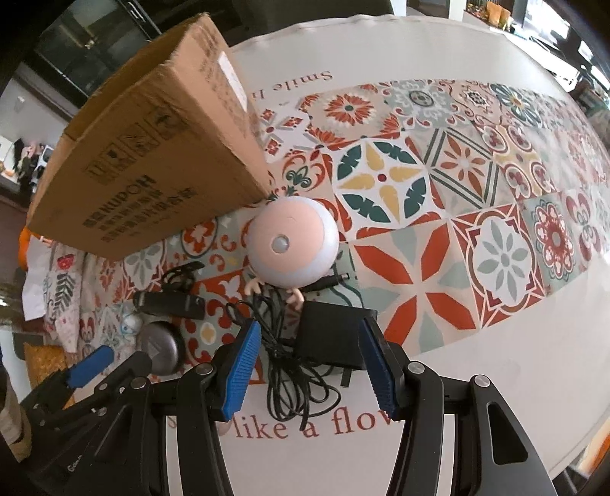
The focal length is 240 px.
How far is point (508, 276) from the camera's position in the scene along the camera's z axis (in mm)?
150

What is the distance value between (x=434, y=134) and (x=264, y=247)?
204mm

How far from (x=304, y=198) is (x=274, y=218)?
2.8 centimetres

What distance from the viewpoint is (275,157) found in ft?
0.718

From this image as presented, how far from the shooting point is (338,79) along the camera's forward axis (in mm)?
231

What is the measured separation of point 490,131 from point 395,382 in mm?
286

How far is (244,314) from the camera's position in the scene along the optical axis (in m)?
0.191

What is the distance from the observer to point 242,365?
0.084 metres

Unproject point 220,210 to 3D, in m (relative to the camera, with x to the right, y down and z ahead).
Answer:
(-0.082, -0.048, 0.205)

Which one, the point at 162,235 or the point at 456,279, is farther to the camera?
the point at 162,235

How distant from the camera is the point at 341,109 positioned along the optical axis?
217 mm

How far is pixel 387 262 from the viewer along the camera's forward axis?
0.177 m

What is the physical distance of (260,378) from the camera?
178 millimetres

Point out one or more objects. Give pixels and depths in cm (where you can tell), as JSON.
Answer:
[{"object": "black power adapter", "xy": [332, 338], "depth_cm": 14.7}, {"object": "round pink-and-white lamp", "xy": [292, 242], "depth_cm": 15.9}, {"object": "tangled cord", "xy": [282, 366]}]

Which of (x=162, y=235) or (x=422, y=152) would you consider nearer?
(x=422, y=152)

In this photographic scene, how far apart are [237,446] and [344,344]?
15.5 cm

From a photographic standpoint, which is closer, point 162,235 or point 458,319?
point 458,319

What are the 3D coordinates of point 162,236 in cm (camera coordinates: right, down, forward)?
(-15.6, -2.8, 21.6)
